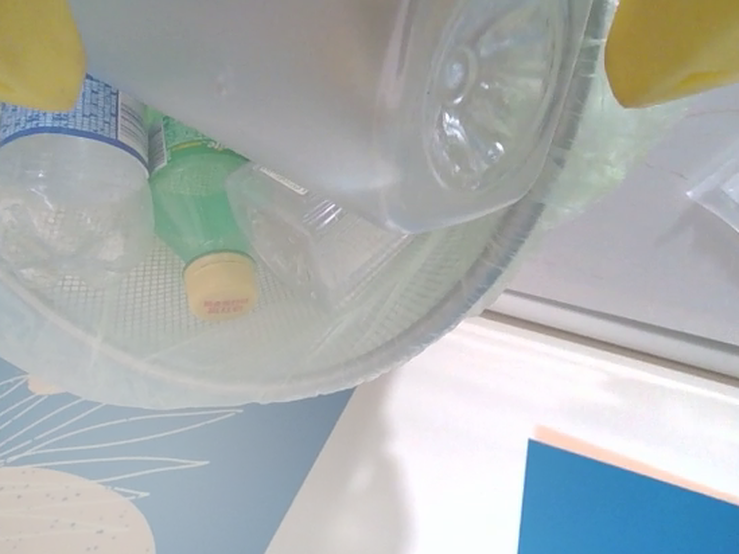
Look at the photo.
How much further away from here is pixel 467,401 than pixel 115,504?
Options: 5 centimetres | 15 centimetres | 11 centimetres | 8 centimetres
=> 11 centimetres
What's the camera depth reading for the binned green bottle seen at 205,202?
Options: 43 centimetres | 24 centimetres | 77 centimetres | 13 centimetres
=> 24 centimetres
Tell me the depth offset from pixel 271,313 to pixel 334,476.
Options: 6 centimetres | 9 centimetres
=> 9 centimetres
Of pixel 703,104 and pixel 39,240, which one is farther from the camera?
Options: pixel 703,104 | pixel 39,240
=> pixel 703,104
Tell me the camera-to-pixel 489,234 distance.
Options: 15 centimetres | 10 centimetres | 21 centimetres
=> 15 centimetres
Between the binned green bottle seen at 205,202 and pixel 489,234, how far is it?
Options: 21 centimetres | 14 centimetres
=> 14 centimetres
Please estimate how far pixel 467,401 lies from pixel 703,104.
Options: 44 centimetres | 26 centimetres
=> 26 centimetres
